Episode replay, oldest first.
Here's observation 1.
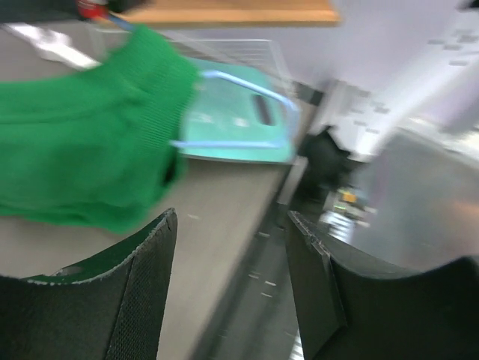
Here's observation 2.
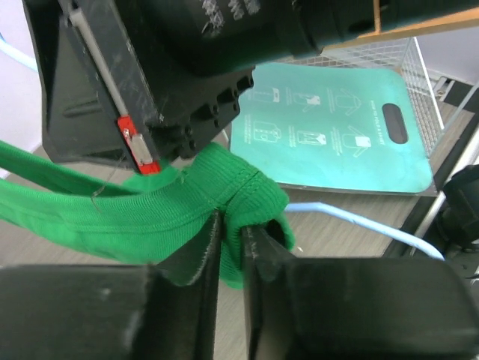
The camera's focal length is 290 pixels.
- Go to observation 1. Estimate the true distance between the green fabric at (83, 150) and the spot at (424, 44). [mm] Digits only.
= 644
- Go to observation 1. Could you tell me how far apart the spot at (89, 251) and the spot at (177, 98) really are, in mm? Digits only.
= 358
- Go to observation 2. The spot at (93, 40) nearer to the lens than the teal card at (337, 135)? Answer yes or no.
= Yes
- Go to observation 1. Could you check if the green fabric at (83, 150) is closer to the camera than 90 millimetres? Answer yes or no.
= No
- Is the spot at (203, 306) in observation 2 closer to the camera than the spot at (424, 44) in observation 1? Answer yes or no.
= Yes
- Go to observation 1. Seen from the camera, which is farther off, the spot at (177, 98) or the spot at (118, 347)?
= spot at (177, 98)
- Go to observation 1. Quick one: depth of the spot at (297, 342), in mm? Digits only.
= 414
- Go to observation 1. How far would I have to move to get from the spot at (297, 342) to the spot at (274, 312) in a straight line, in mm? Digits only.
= 50
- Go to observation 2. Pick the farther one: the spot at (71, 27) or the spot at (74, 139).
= spot at (74, 139)
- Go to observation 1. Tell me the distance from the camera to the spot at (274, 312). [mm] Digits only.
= 429
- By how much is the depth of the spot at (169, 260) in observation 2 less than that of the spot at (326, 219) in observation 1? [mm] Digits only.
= 427
